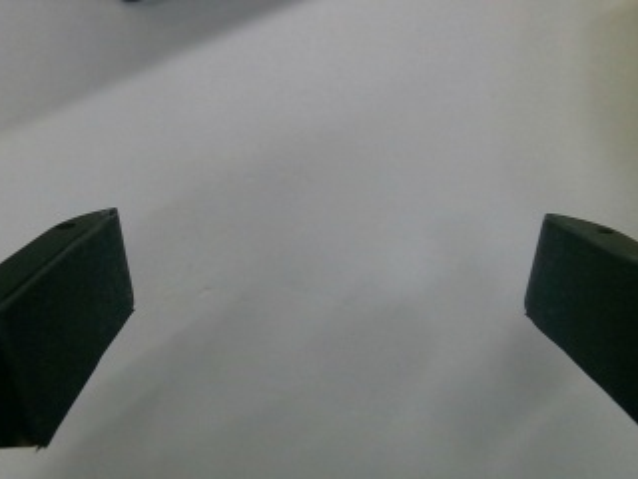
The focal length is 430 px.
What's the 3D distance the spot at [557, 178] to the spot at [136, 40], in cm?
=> 17.2 cm.
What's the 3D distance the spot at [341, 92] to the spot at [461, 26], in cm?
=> 6.6 cm.
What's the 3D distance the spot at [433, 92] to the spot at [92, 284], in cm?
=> 14.0 cm.
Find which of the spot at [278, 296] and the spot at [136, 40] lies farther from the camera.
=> The spot at [136, 40].
